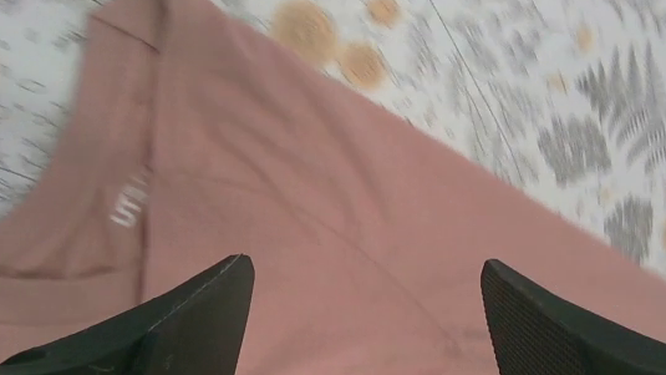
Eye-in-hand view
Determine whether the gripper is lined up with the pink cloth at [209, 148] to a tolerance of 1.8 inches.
nope

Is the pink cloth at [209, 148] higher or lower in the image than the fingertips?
higher

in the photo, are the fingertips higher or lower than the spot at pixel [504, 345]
higher

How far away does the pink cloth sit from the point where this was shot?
approximately 10.5 inches

